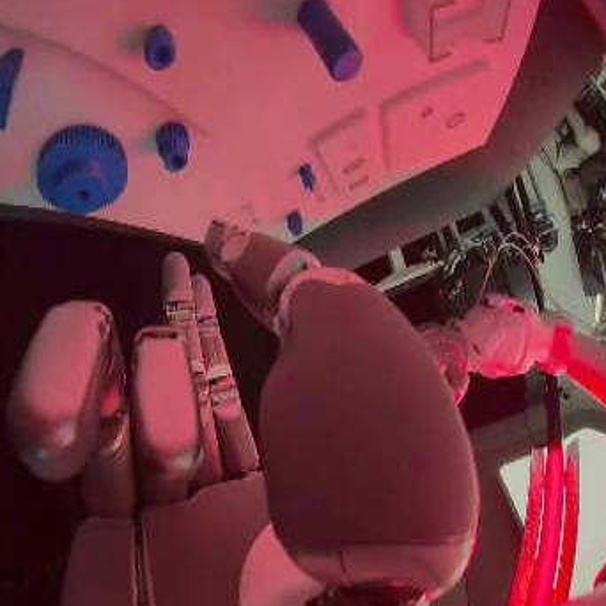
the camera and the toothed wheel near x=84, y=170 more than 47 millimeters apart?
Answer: yes
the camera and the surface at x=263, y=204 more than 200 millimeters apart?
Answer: yes
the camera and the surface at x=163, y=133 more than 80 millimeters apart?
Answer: yes
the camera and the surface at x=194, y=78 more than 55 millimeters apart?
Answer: yes
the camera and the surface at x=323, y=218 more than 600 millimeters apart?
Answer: no
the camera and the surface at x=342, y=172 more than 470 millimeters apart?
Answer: no
